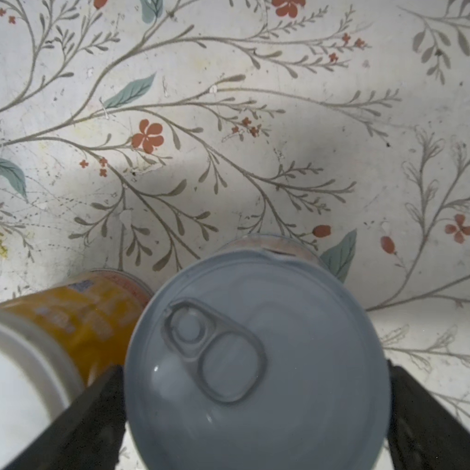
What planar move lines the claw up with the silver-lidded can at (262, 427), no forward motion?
right: 0.2 centimetres, down: 0.5 centimetres

